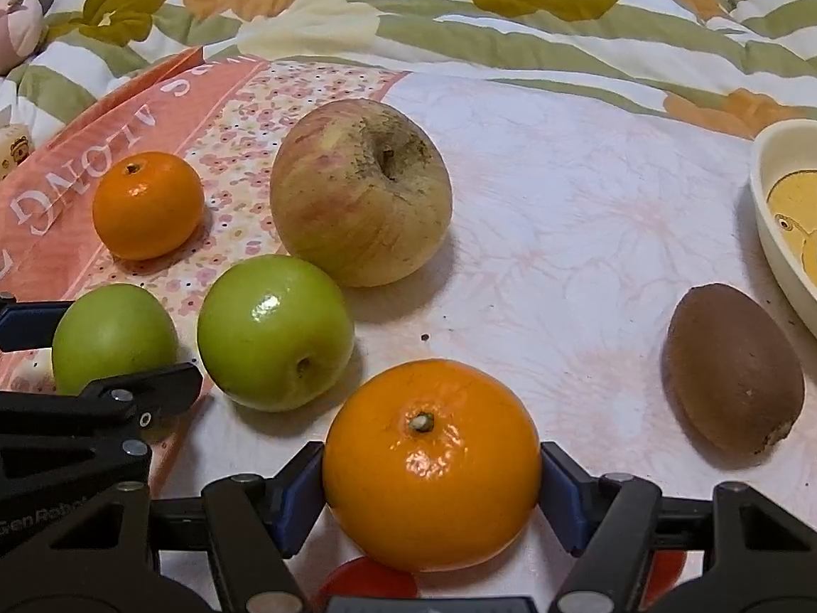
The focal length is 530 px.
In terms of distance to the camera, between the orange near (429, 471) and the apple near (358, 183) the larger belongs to the apple.
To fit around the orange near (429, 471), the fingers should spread 5.2 centimeters.
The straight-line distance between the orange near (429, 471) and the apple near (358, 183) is 10.1 centimeters.
